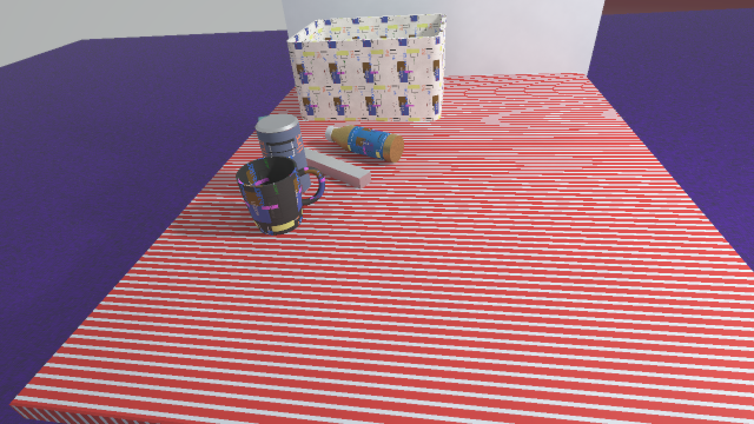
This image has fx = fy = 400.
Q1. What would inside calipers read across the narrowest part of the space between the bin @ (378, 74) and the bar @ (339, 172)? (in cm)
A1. 16

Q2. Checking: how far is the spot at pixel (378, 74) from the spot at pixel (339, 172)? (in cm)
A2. 27

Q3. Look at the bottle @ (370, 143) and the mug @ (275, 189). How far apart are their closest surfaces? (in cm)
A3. 15

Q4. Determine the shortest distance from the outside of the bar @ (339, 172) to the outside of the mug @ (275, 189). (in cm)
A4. 7

